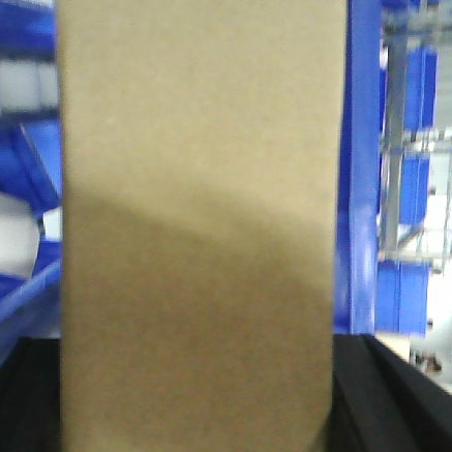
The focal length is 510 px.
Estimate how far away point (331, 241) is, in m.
0.091
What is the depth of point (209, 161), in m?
0.090
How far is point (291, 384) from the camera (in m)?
0.092
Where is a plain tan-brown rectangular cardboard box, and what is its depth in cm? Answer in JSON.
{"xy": [200, 249], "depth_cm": 9.1}
